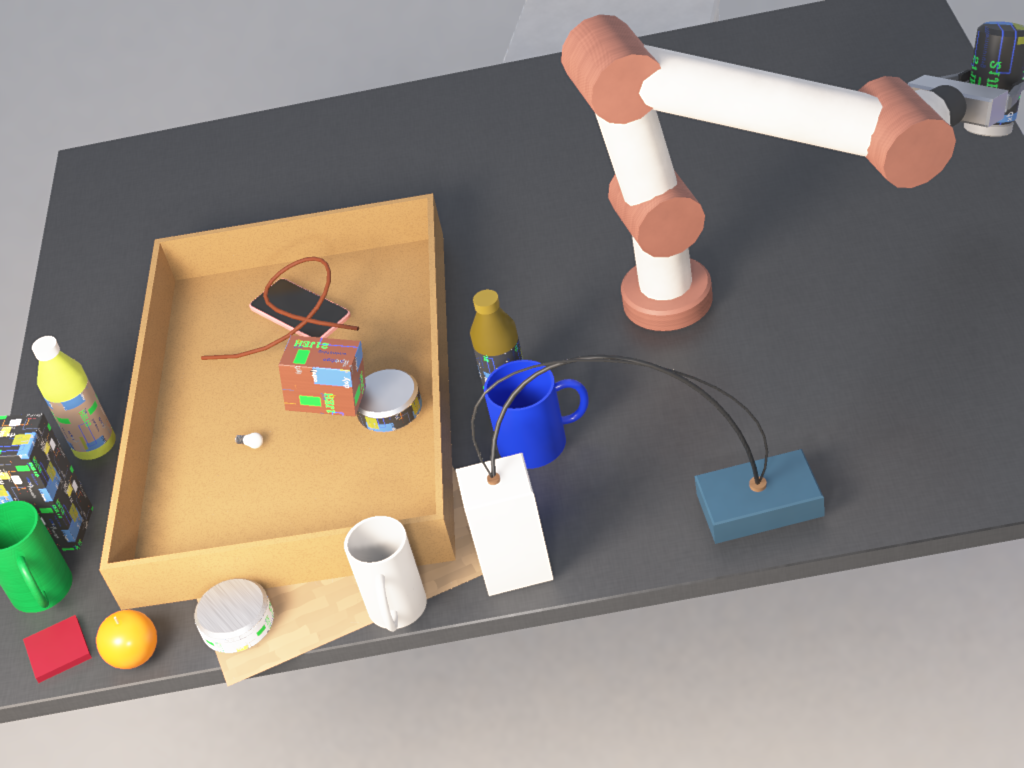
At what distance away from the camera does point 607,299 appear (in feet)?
6.945

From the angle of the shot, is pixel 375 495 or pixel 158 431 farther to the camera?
pixel 158 431

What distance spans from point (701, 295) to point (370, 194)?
583mm

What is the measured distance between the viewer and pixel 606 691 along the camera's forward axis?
2805 millimetres

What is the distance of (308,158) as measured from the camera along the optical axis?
2.459m

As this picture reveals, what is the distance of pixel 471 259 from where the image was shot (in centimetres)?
222.2

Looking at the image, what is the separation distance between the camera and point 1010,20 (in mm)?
4033

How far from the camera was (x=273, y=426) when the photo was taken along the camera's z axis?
2.043 m

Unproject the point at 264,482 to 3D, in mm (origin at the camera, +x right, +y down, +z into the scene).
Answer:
(-307, 122, 1975)

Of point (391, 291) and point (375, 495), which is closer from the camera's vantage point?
point (375, 495)

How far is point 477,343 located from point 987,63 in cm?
73.8

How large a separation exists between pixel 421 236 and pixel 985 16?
2.361 metres

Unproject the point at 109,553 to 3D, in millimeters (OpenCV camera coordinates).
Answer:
(-464, 196, 1835)

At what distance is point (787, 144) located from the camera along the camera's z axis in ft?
7.513

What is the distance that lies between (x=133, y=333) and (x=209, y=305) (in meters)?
0.112

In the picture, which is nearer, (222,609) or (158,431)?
(222,609)

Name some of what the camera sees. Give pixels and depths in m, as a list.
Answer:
- bottle [72, 401]: 1.990 m
- bulb [250, 440]: 2.007 m

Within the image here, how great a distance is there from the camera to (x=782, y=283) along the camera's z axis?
6.836 ft
